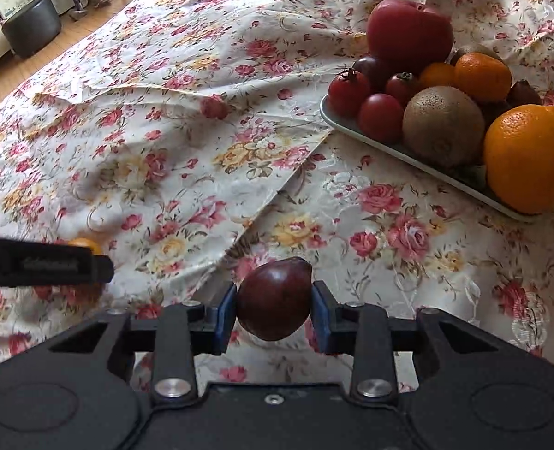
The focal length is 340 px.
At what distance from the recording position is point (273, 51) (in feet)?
0.989

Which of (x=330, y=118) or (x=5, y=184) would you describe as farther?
(x=5, y=184)

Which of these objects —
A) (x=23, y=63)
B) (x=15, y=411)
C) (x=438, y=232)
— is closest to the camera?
(x=15, y=411)

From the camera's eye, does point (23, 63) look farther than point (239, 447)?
Yes

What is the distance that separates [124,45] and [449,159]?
0.449 meters

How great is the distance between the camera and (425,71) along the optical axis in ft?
0.738

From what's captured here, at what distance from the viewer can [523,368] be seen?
55 mm

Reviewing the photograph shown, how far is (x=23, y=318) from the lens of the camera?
0.692 ft

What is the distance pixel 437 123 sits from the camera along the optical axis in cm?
18.7

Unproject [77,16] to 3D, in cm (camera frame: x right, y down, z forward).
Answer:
(-135.2, -138.2, 172.0)

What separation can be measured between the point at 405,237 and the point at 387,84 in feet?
0.380

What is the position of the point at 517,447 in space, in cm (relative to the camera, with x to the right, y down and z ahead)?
(3.8, 3.6, 3.6)

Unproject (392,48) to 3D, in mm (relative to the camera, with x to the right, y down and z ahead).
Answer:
(91, -137, 234)

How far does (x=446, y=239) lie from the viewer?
0.185 meters

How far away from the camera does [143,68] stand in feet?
1.078

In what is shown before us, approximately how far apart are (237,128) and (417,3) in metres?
0.186

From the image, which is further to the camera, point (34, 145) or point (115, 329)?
point (34, 145)

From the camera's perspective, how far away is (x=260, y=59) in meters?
0.299

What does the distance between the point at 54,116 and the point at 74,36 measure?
1821 mm

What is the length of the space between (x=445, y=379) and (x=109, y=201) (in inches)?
10.15

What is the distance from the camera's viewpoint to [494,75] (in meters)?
0.182

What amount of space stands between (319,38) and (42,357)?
0.331 metres

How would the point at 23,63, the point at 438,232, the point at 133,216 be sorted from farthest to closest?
the point at 23,63, the point at 133,216, the point at 438,232
